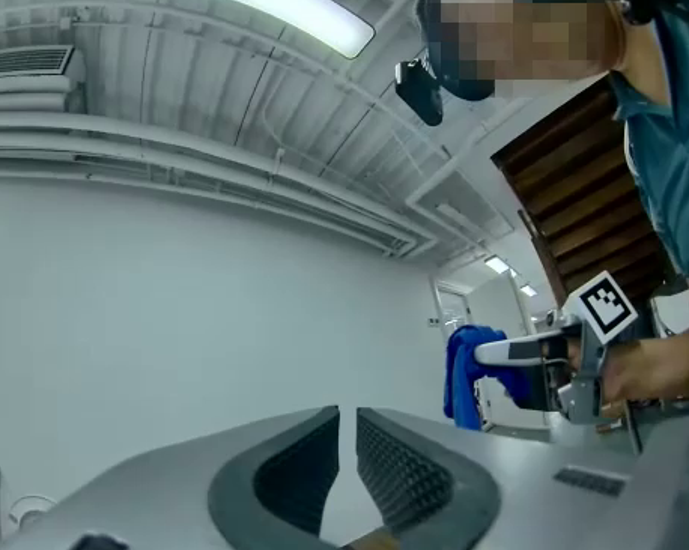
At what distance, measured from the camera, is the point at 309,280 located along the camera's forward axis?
70.20 inches

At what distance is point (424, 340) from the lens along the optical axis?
2238mm

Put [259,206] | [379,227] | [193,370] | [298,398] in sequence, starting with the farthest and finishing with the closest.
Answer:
[379,227], [259,206], [298,398], [193,370]

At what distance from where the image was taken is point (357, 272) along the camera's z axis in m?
2.124

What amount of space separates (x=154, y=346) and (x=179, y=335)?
0.509 ft

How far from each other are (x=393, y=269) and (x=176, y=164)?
6.988ft

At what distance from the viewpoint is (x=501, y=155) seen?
1.762 meters

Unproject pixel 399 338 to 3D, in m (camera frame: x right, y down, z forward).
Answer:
(0.514, 0.593, 2.033)

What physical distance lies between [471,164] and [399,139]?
0.730m

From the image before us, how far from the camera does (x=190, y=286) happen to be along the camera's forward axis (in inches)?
49.70

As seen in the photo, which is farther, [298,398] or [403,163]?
[403,163]

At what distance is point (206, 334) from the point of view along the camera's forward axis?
119.3 cm

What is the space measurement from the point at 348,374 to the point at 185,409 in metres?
1.084

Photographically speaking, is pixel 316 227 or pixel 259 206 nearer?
pixel 259 206

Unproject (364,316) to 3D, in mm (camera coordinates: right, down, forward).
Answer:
(175, 357, 1933)

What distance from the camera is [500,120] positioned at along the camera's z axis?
1.351 metres

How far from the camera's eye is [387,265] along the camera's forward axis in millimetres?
2430

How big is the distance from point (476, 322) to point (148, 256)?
3.756m

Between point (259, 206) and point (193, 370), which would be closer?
point (193, 370)

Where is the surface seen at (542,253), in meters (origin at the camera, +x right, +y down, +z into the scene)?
(2.454, -0.325, 2.329)

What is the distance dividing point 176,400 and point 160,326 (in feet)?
1.382

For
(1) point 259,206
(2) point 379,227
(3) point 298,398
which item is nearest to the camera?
(3) point 298,398

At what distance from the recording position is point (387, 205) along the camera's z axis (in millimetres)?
2362
